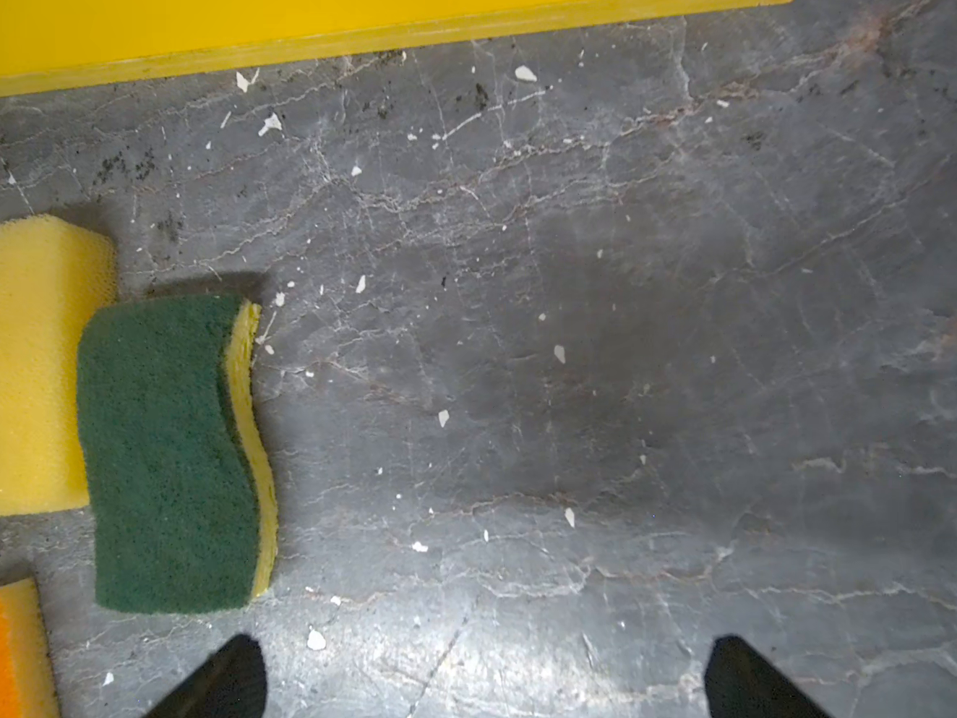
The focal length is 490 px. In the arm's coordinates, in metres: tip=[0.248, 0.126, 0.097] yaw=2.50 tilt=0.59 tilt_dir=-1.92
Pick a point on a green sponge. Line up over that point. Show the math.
Green sponge: pixel (182, 494)
Spot straight below the gripper: (526, 548)
Gap right in the image ≈ -0.124 m
Gap up in the image ≈ 0.019 m
Image right, in the arm's axes = (cos(yaw), sin(yaw)) = (cos(2.50), sin(2.50)) = (-0.801, 0.598)
Image up, in the arm's axes = (-sin(yaw), cos(yaw)) = (-0.598, -0.801)
Move = gap right × image right + gap up × image up = -0.124 × (-0.801, 0.598) + 0.019 × (-0.598, -0.801) = (0.088, -0.089) m
New position = tip + move = (0.248, 0.126) + (0.088, -0.089) = (0.336, 0.037) m
Distance to move = √(0.088² + (-0.089)²) = 0.125 m
Lined up already (within 0.02 m)? 0.125 ≥ 0.02, so no
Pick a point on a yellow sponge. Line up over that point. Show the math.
Yellow sponge: pixel (19, 280)
Spot straight below the gripper: (526, 548)
Gap right in the image ≈ -0.204 m
Gap up in the image ≈ 0.099 m
Image right, in the arm's axes = (cos(yaw), sin(yaw)) = (cos(2.50), sin(2.50)) = (-0.801, 0.598)
Image up, in the arm's axes = (-sin(yaw), cos(yaw)) = (-0.598, -0.801)
Move = gap right × image right + gap up × image up = -0.204 × (-0.801, 0.598) + 0.099 × (-0.598, -0.801) = (0.104, -0.201) m
New position = tip + move = (0.248, 0.126) + (0.104, -0.201) = (0.352, -0.075) m
Distance to move = √(0.104² + (-0.201)²) = 0.226 m
Lined up already (within 0.02 m)? 0.226 ≥ 0.02, so no
